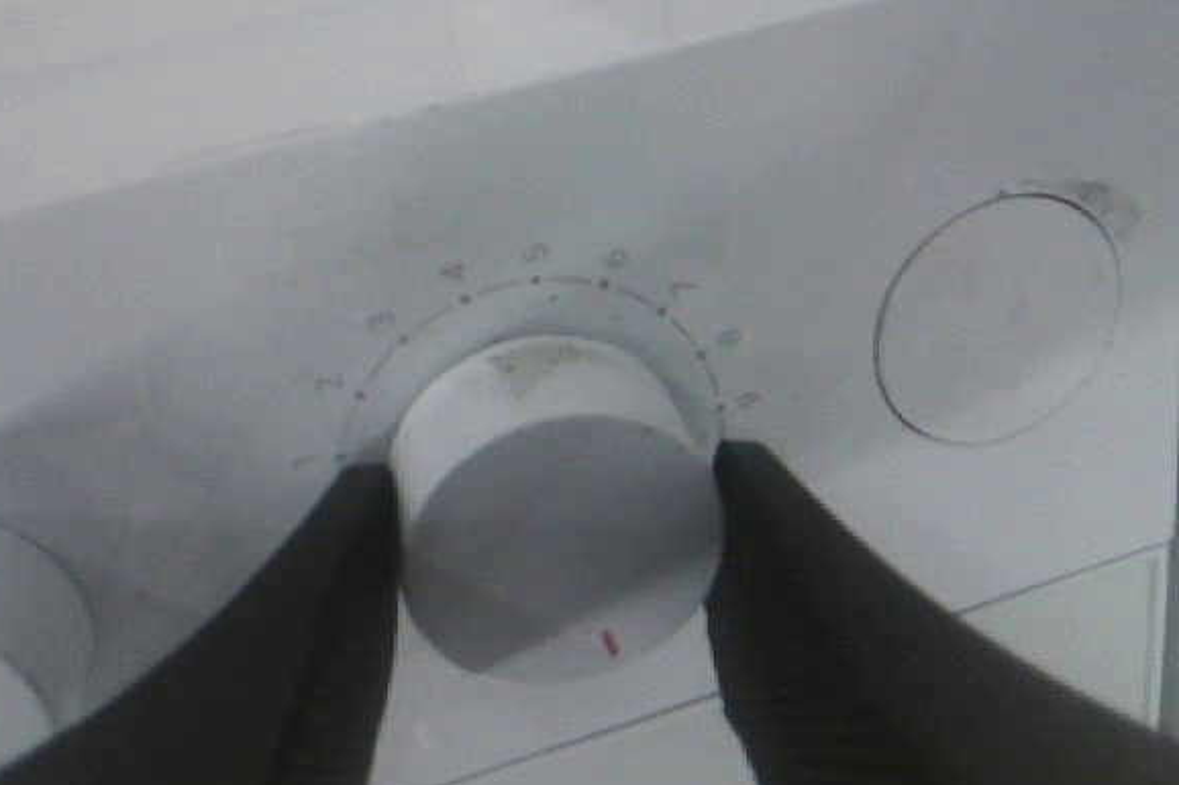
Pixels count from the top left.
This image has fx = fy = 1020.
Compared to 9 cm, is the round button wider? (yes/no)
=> no
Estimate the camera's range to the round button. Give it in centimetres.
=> ~13.3 cm
